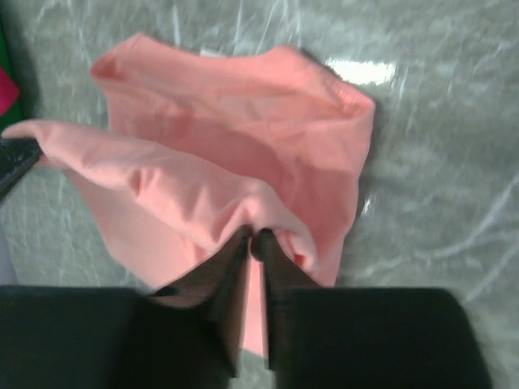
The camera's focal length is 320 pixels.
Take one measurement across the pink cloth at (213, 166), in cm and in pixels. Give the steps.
Actual size: about 20.0 cm
Edge pixels: (45, 152), (357, 178)
Size in the image = sqrt((357 - 45)^2 + (178 - 152)^2) = 313 px
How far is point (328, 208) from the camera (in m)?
0.216
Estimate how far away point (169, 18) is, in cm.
25.6
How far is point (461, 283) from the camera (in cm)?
20.1
